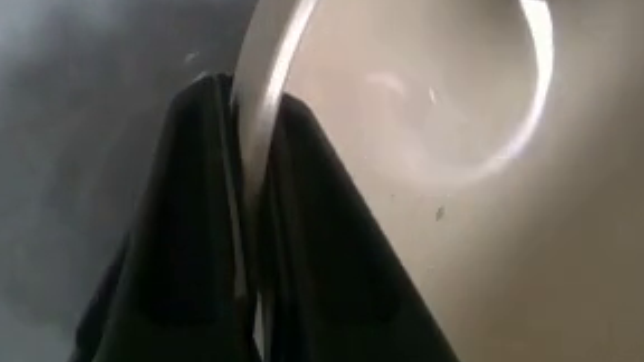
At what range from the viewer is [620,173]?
0.204 m

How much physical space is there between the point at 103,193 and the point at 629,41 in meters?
0.513

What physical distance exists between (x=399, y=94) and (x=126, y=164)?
488mm

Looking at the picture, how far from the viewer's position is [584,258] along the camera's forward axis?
0.202m

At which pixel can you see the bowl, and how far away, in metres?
(591, 132), 0.204 metres

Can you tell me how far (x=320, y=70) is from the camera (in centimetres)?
16.2

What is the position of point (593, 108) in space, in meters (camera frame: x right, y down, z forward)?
(0.068, -0.019, 0.203)

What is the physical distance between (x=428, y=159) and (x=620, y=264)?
0.054m

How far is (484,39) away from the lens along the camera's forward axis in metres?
0.189

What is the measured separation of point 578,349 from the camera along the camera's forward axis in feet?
0.631

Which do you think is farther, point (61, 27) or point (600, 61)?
point (61, 27)

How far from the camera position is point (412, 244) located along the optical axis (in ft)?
0.632

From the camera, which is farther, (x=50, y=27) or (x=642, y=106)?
(x=50, y=27)

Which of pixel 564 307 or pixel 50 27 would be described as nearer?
pixel 564 307

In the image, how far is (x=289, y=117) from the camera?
4.63 inches

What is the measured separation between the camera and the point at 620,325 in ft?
0.637

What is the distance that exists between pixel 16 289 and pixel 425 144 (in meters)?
0.542

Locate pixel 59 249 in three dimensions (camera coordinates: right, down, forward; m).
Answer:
(-0.237, 0.062, 0.633)
